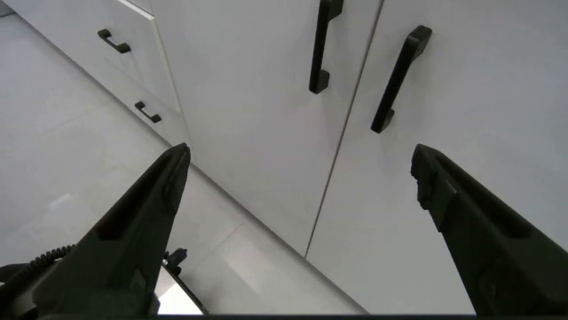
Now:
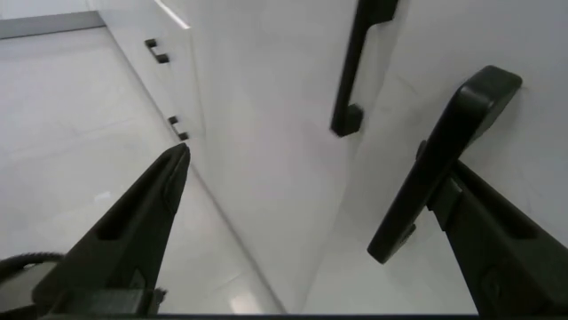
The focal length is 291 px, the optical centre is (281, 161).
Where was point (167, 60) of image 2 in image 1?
[129, 48]
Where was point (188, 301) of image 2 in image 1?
[198, 257]
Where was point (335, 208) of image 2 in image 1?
[317, 141]
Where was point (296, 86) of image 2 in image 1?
[277, 61]
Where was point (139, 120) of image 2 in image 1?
[95, 112]
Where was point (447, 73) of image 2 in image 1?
[375, 46]
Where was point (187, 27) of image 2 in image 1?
[151, 17]
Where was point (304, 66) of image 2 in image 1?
[282, 46]
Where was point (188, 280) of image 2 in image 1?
[193, 241]
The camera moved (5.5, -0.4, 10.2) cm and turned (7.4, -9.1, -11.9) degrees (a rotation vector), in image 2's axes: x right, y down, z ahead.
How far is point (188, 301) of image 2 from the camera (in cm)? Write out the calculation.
Same point in image 1: (198, 257)
Lens distortion: small
Corrected for the turn = (198, 257) rotated by (-7.4, 9.1, 11.9) degrees = (221, 281)
Disparity in x = 221 − 188 = 33 px
Pixels from centre = 221 − 281 = -60 px
Depth = (focal length × move right − pixels from centre × move ahead) / disparity = (291 × 5.5 − (-60) × 10.2) / 33 = (1600.5 − (-612)) / 33 = 2212.5 / 33 = 67.0 cm
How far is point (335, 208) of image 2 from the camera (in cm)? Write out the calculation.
Same point in image 1: (317, 141)
Lens distortion: small
Corrected for the turn = (317, 141) rotated by (-7.4, 9.1, 11.9) degrees = (365, 191)
Disparity in x = 365 − 335 = 30 px
Pixels from centre = 365 − 281 = 84 px
Depth = (focal length × move right − pixels from centre × move ahead) / disparity = (291 × 5.5 − 84 × 10.2) / 30 = (1600.5 − 856.8) / 30 = 743.7 / 30 = 24.8 cm
